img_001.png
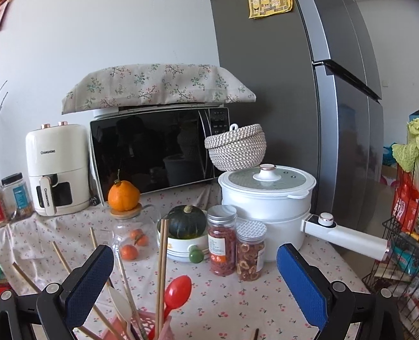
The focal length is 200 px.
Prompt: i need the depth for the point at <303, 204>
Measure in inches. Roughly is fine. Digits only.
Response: 14

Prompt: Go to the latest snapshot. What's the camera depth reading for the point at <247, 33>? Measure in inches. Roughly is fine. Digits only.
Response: 27

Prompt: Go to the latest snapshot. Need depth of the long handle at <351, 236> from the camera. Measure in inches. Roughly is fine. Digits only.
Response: 12

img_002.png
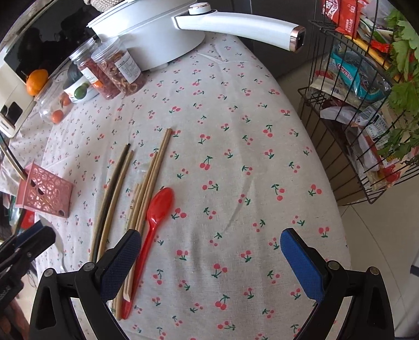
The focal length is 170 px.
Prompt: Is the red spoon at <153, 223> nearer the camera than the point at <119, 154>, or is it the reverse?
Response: red spoon at <153, 223>

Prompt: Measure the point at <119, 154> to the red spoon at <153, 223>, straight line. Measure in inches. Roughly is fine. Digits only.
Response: 5

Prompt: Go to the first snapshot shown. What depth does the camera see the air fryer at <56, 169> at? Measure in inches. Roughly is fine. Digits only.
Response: 18

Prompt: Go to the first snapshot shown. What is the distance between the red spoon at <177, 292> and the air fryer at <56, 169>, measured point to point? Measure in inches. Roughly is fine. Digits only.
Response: 21

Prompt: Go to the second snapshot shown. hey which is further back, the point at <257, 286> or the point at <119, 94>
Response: point at <119, 94>

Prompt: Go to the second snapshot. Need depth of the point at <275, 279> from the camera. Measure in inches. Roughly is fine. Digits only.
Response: 5

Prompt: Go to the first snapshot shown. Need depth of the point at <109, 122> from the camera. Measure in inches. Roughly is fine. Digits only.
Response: 19

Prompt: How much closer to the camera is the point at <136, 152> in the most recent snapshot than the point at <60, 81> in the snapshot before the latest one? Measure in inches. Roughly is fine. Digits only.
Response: 15

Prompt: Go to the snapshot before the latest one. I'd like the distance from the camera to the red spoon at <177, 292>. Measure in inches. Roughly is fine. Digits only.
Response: 7

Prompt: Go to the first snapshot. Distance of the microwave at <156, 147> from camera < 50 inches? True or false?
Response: true

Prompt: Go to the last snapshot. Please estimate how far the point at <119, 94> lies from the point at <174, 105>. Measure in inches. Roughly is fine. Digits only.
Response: 6

